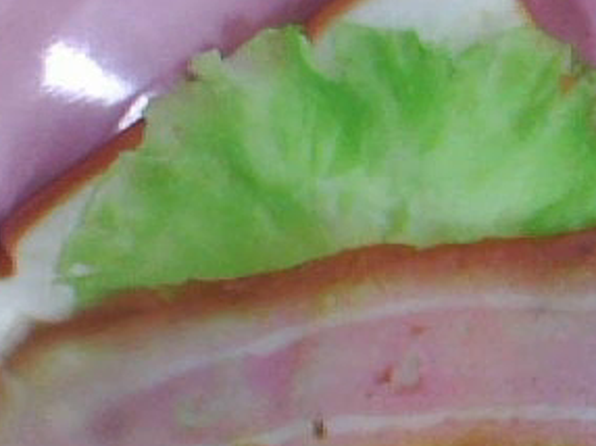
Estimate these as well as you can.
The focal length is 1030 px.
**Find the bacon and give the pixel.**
(363, 378)

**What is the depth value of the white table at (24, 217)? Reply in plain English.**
I don't see any white table in this image.

